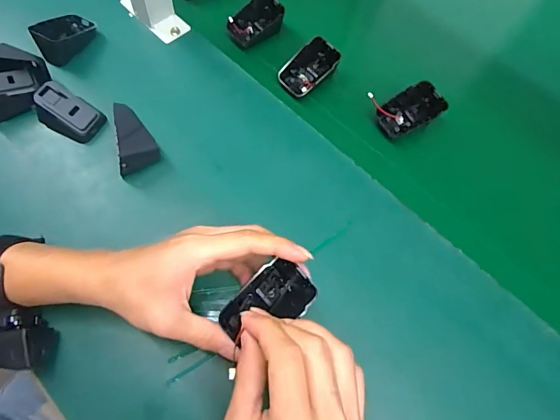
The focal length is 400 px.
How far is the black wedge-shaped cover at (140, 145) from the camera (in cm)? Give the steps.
Edges: (118, 103), (127, 177)
Physical size ≈ 8.0 cm
Size in pixels = √((127 − 118)² + (177 − 103)²) = 75 px
Depth = focal length × physical size / size in pixels = 400 × 8.0 / 75 = 42.7 cm
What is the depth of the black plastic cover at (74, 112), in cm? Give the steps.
Edges: (34, 92), (97, 133)
Physical size ≈ 8.3 cm
Size in pixels = √((97 − 34)² + (133 − 92)²) = 75 px
Depth = focal length × physical size / size in pixels = 400 × 8.3 / 75 = 44.3 cm
